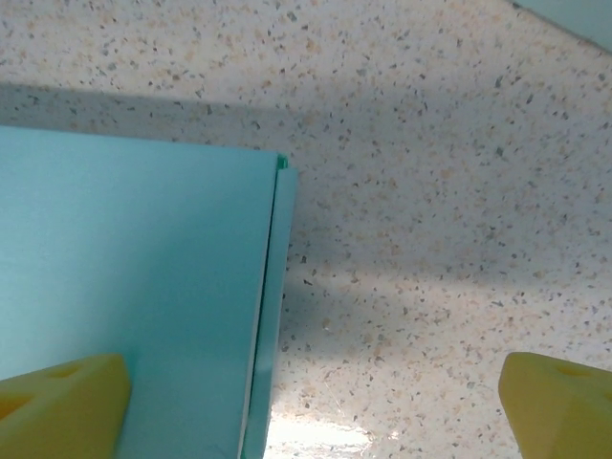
**is the point at (352, 94) further away than 34 cm from cam
Yes or no?**
No

**Farther one, the point at (285, 388) or the point at (187, 325)?**
The point at (285, 388)

**Range to the point at (581, 286), in centimeters?**
16.8 cm

